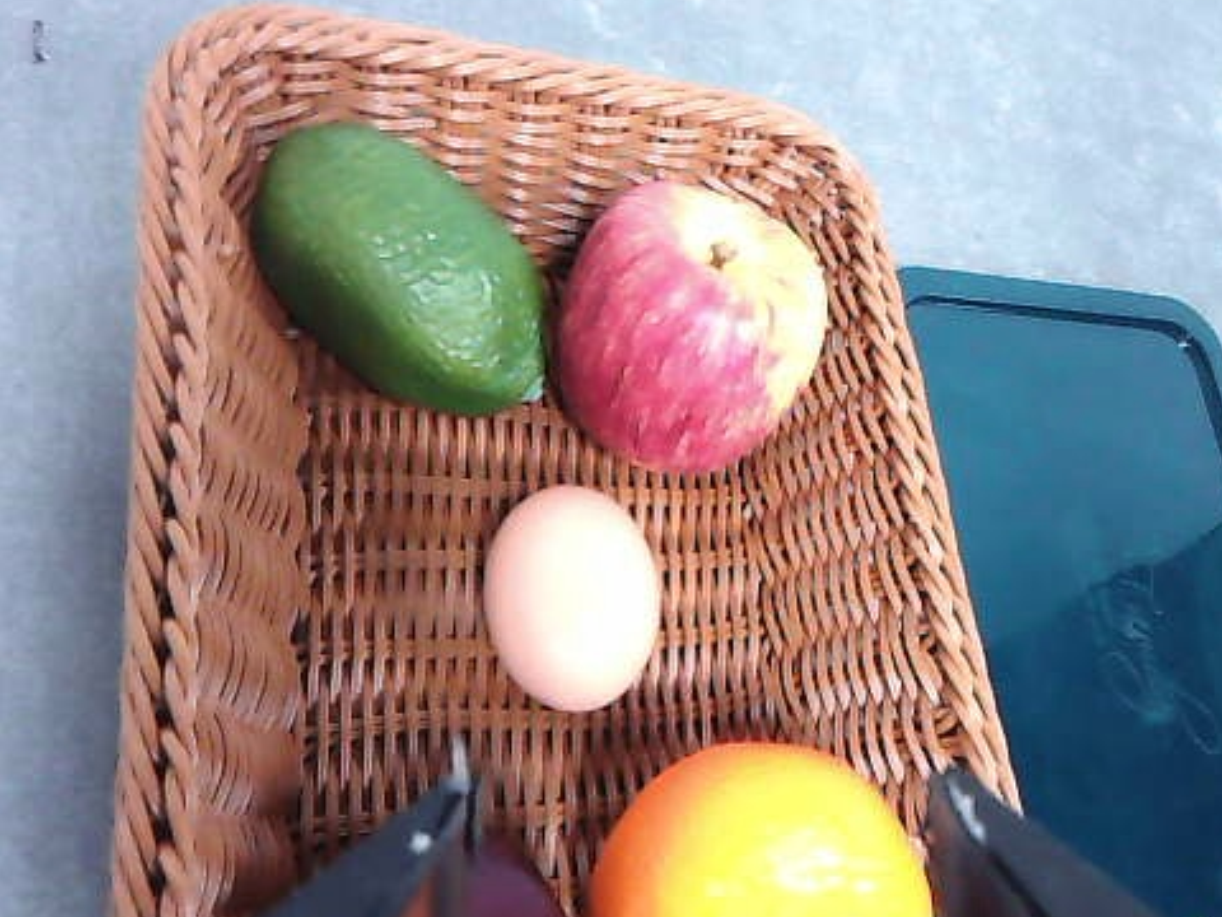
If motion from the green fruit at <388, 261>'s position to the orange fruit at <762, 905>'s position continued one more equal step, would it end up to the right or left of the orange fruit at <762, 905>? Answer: right
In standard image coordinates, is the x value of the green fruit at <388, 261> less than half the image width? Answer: yes
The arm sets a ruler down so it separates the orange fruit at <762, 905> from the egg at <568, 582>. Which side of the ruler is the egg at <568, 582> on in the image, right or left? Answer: left
